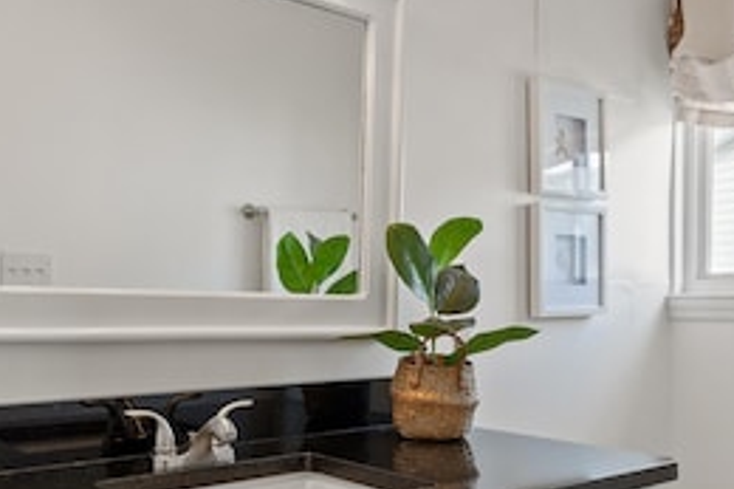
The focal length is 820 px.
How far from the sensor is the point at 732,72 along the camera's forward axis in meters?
2.39

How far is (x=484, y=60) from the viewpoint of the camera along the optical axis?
2.04 metres

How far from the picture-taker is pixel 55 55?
52.0 inches

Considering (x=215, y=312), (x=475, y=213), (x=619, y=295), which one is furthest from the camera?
(x=619, y=295)

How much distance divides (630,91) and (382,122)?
3.21ft

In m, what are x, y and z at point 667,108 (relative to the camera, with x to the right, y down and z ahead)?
(0.85, -0.38, 2.57)

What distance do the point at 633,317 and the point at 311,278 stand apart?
117 centimetres

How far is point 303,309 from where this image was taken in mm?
1611

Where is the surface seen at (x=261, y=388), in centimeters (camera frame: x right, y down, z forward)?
(-21, 28, 155)

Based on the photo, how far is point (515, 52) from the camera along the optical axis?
6.96ft

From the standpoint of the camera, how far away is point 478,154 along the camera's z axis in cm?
201

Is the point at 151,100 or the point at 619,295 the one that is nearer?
the point at 151,100

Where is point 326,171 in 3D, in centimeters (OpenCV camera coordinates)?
(-9, -14, 167)

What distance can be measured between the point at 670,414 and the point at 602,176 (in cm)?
77

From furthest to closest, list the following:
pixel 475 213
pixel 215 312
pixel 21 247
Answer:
pixel 475 213, pixel 215 312, pixel 21 247

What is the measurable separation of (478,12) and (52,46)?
107 cm

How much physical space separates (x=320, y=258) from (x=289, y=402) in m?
0.30

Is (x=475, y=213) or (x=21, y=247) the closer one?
(x=21, y=247)

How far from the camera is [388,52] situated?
179cm

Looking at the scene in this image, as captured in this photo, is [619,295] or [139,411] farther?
[619,295]

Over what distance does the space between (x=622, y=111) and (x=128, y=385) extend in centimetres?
163

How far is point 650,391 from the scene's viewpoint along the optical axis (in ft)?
8.11

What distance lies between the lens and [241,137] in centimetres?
156
